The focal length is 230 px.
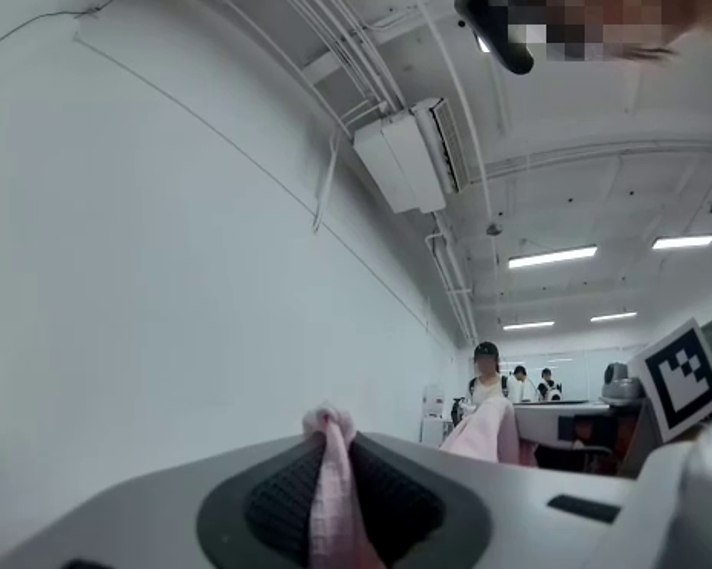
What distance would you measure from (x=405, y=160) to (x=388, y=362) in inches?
61.92

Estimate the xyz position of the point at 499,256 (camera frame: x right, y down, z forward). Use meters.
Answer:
(2.268, -0.485, 3.446)

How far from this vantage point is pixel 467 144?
194.5 centimetres

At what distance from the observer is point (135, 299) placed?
0.516m

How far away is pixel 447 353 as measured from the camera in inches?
148.47

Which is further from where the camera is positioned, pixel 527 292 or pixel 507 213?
pixel 527 292

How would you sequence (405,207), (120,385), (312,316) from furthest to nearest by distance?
(405,207), (312,316), (120,385)

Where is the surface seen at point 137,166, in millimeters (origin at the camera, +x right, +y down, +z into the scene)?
(-703, -428, 550)

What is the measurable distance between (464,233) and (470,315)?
53.58 inches

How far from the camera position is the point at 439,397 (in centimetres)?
241.9

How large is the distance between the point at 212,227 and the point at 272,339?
20.43 inches

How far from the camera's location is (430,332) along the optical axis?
9.837ft

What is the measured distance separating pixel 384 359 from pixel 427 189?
141.1 cm

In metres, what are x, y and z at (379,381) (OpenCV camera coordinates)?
(0.192, 0.734, 1.667)

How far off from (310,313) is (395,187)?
1.286m

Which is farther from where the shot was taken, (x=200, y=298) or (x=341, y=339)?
(x=341, y=339)

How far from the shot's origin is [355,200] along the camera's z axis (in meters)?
1.827

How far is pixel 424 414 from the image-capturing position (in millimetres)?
2372

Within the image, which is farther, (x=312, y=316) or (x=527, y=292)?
(x=527, y=292)

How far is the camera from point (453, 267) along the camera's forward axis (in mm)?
2579

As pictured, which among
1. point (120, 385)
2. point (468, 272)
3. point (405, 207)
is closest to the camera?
point (120, 385)

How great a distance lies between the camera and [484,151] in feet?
6.345

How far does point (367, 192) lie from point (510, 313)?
14.142ft
